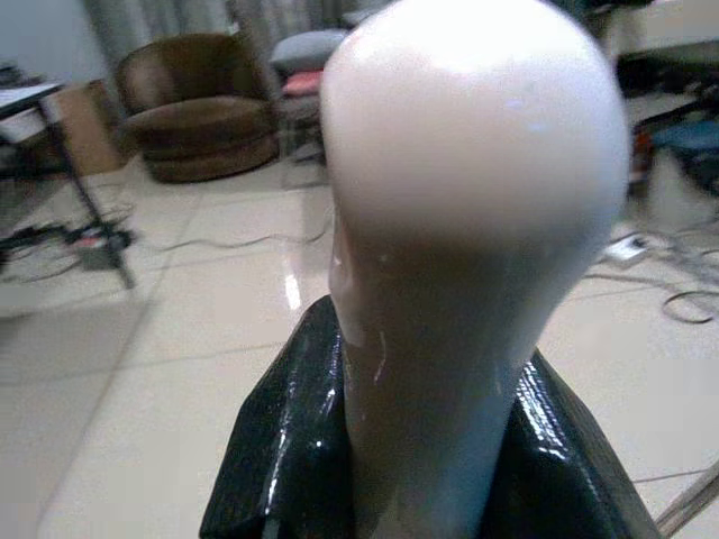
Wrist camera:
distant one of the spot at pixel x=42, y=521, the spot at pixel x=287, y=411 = the spot at pixel x=42, y=521
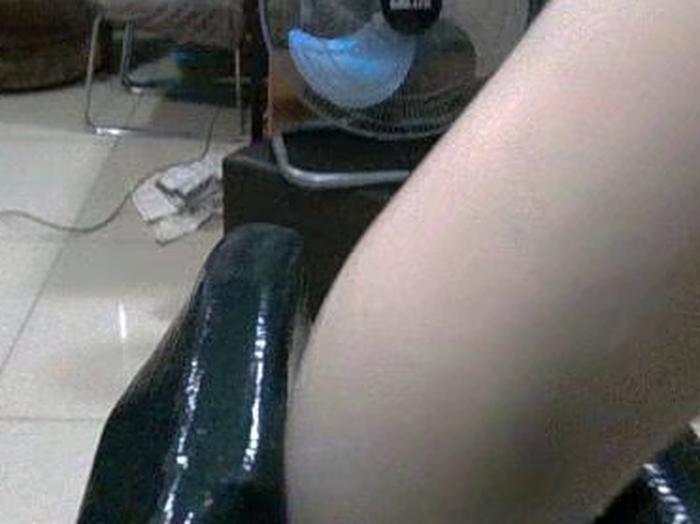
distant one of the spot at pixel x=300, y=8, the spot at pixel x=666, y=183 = the spot at pixel x=300, y=8
